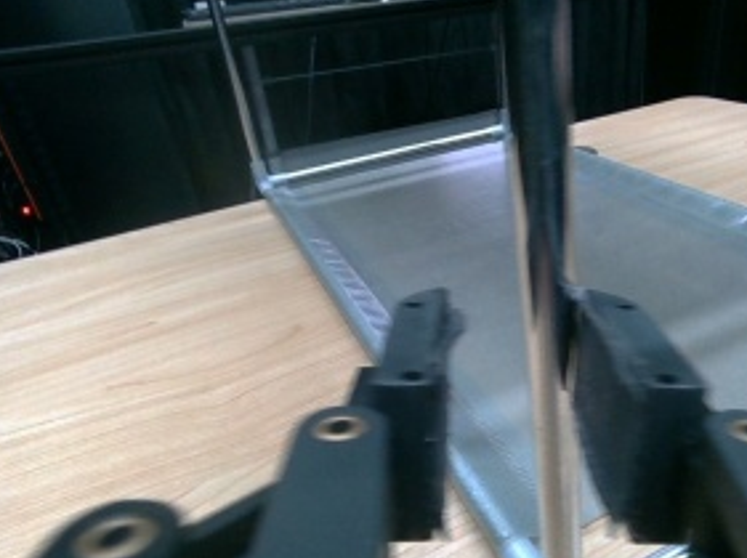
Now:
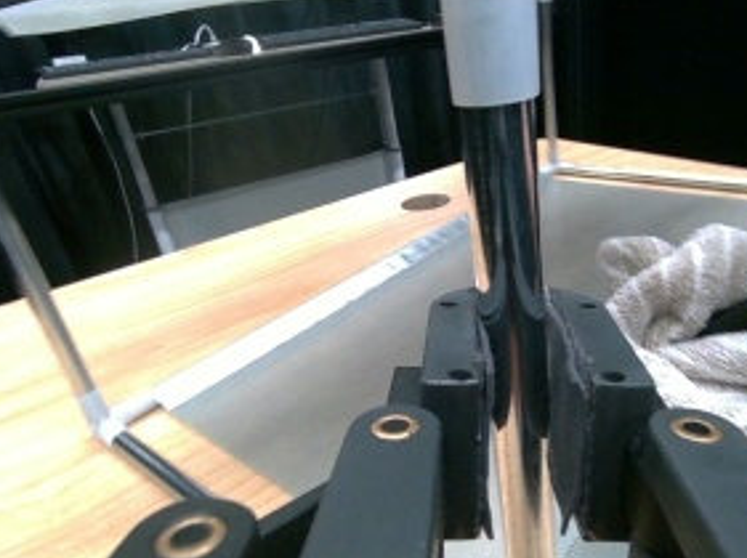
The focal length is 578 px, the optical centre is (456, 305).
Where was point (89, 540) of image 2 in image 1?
[264, 449]
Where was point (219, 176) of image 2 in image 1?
[334, 126]
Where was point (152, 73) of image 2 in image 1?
[286, 16]
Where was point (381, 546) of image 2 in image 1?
on the gripper
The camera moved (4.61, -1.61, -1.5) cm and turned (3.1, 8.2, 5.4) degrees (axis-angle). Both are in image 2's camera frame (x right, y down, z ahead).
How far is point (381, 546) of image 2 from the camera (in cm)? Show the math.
In image 1: it moves with the camera, so can't triangulate
Depth by eye ~ 5.3 cm
